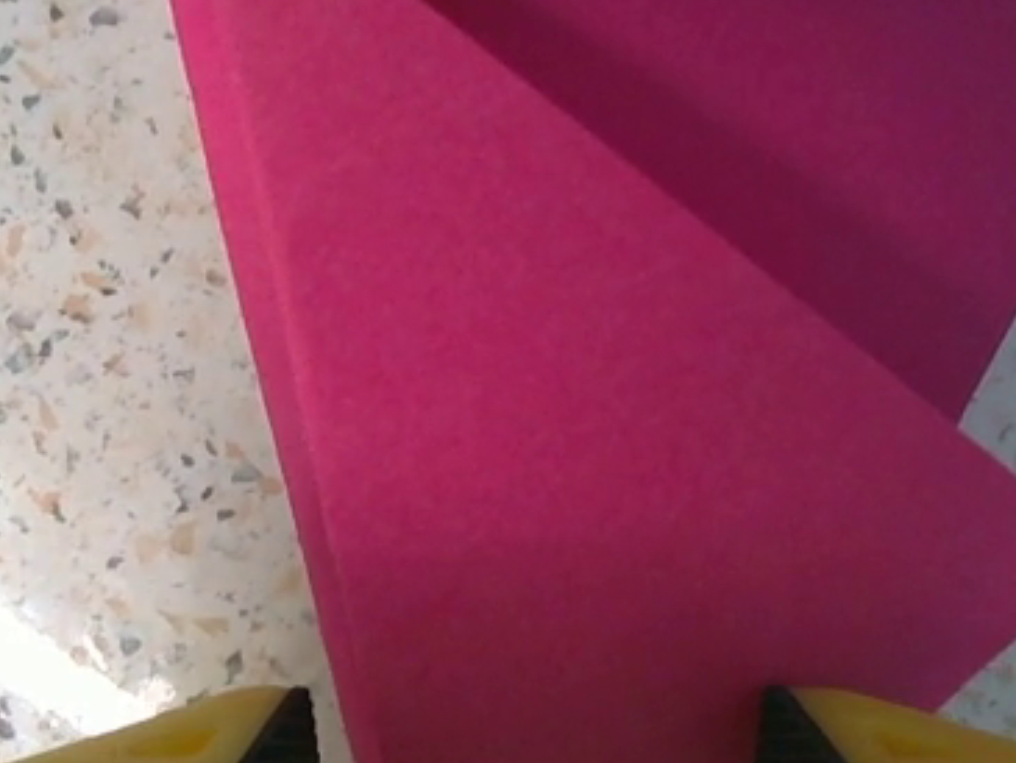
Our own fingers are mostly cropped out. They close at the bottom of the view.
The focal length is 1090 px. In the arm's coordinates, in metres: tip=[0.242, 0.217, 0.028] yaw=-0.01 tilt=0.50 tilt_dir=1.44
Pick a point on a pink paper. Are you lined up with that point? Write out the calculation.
Pink paper: at (608, 488)
Going straight down, the gripper lands at: (532, 718)
Gap right in the image ≈ 0.007 m
Gap up in the image ≈ 0.021 m
Image right, in the arm's axes = (cos(yaw), sin(yaw)) = (cos(-0.01), sin(-0.01)) = (1.000, -0.010)
Image up, in the arm's axes = (-sin(yaw), cos(yaw)) = (0.010, 1.000)
Move = gap right × image right + gap up × image up = 0.007 × (1.000, -0.010) + 0.021 × (0.010, 1.000) = (0.007, 0.021) m
Target = tip + move = (0.242, 0.217) + (0.007, 0.021) = (0.249, 0.238) m
Distance to move = √(0.007² + 0.021²) = 0.022 m
Lined up (within 0.02 m)? 0.022 ≥ 0.02, so no
